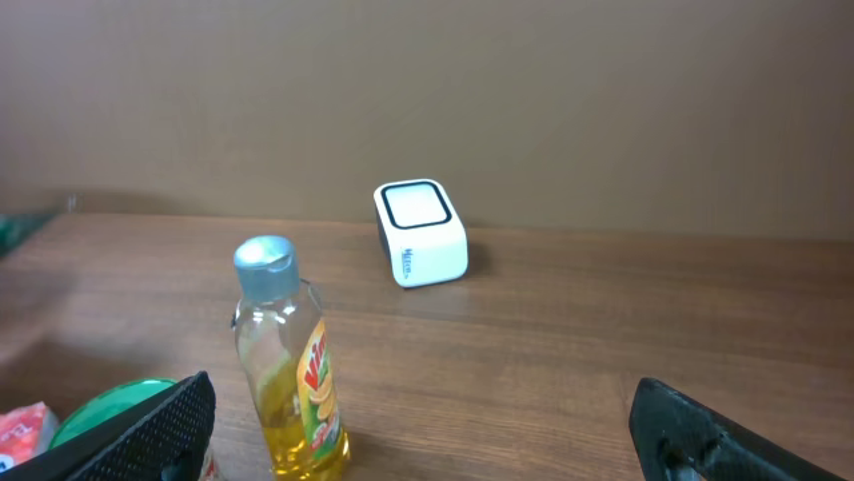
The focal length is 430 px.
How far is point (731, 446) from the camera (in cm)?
6.5
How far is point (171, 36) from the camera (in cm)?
60.0
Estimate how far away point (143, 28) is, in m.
0.604
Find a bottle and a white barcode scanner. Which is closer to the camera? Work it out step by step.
Bottle: pixel (280, 328), depth ≈ 22.6 cm
White barcode scanner: pixel (422, 231), depth ≈ 48.3 cm
Compare the depths: 22.6 < 48.3
Closer: bottle
